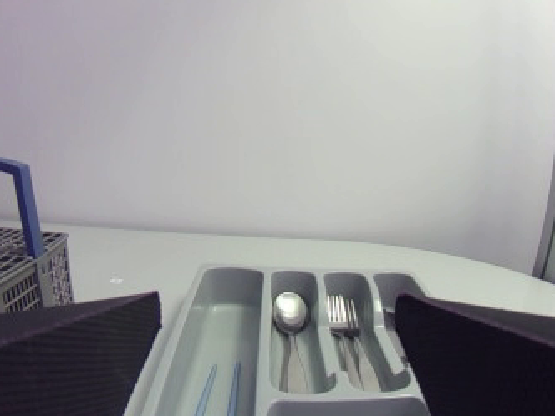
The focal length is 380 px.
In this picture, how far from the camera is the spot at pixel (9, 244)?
32.3 centimetres
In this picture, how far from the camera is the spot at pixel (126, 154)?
78.5 centimetres
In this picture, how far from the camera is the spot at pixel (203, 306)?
44.4 centimetres
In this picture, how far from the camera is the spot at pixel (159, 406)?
25.1 centimetres
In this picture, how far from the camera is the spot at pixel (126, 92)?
75.2 centimetres
